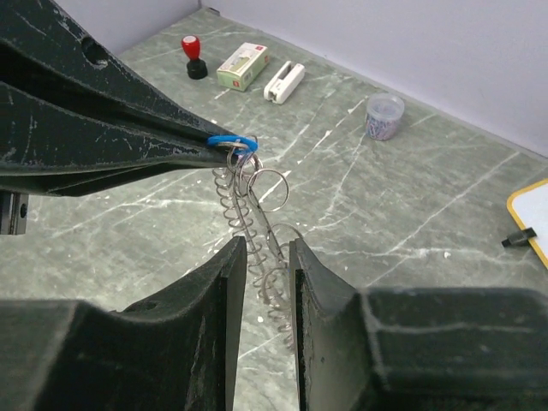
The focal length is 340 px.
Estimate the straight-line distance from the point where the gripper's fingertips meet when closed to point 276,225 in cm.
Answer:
33.7

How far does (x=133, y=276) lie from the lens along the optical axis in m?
0.451

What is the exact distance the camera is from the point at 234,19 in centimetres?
82.7

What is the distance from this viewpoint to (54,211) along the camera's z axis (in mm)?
513

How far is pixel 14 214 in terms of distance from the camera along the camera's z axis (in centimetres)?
13.3

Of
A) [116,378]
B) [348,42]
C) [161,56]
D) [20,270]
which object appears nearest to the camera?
[116,378]

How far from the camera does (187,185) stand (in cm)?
53.3

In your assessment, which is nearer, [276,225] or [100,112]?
[100,112]

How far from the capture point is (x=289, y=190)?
0.524m

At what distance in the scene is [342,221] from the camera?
49.2 centimetres

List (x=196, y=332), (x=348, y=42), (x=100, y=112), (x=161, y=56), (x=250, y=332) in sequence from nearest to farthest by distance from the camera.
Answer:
(x=196, y=332), (x=100, y=112), (x=250, y=332), (x=348, y=42), (x=161, y=56)

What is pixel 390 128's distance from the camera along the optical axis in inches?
21.92

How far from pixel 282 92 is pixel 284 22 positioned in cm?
23.1

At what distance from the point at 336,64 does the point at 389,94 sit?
0.190 m

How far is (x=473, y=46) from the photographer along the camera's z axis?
1.737 ft

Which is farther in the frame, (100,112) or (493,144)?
(493,144)

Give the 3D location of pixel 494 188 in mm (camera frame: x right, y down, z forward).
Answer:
(332, -22, 518)

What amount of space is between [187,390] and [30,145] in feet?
0.225

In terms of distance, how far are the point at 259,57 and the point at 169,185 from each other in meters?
0.322

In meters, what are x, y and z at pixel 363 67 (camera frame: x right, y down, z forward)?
(0.170, -0.278, 0.685)

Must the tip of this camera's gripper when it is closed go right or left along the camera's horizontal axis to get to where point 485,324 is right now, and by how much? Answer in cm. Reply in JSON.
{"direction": "right", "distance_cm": 2.3}

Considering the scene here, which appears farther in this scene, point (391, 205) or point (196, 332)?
point (391, 205)

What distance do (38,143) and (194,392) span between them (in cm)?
7.1

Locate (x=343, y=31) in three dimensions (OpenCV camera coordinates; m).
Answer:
(0.125, -0.339, 0.661)

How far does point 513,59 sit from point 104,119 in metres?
0.603

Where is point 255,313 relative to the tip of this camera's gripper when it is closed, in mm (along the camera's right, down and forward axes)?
(-28, 121, 270)

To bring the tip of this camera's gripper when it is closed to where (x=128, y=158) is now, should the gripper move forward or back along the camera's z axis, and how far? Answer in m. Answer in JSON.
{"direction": "back", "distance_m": 0.037}
